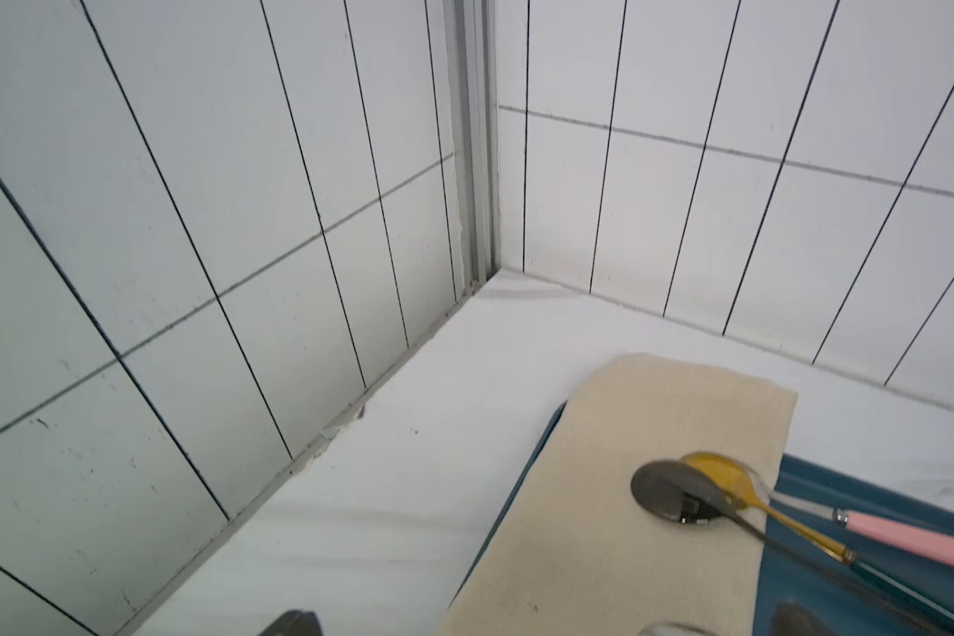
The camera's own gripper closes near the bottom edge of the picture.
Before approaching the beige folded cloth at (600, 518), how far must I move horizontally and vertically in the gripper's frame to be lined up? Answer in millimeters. right 43 millimeters and down 111 millimeters
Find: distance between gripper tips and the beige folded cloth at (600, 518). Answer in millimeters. roughly 182 millimeters
